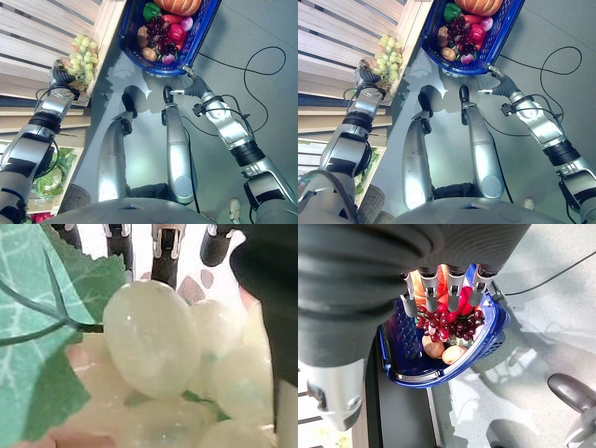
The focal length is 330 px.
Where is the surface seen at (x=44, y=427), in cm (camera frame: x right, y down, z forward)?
(-3.6, 3.2, 11.2)

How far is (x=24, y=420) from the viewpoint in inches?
4.26

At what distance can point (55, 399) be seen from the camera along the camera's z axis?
11.2 cm

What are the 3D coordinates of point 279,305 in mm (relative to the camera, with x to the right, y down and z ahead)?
(23, -5, 59)

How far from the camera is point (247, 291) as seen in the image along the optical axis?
2.64 inches

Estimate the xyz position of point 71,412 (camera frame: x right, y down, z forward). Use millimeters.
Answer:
(-27, 27, 114)

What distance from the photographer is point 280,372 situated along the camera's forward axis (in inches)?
2.67

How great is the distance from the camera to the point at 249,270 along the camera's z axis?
64 millimetres

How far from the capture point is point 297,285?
0.182ft

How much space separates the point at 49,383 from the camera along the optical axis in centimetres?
11.2

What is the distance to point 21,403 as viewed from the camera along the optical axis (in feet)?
0.356

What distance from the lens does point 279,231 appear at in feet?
0.172
